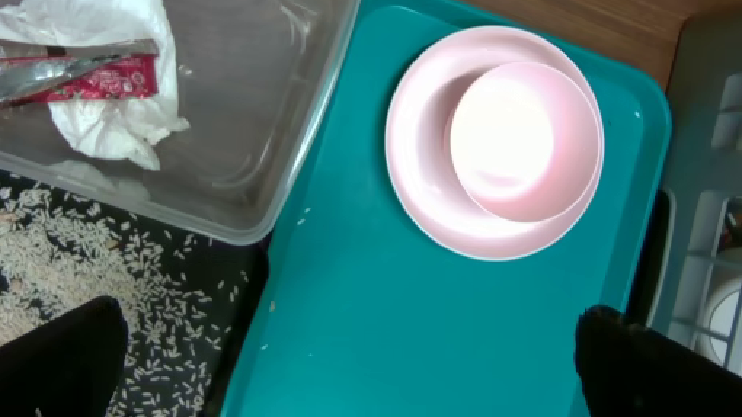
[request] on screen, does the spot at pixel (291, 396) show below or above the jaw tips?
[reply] Below.
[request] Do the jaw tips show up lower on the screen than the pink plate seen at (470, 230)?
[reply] Yep.
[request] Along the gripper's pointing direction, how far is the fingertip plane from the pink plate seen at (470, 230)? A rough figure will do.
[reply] About 10 in.
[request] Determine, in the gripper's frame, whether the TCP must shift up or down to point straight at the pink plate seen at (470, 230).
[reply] Down.
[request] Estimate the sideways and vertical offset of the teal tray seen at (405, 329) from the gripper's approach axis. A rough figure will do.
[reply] 2 in to the right, 9 in down.
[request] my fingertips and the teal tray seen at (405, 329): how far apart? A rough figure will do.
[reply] About 12 in.
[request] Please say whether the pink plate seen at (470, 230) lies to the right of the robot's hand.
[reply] Yep.
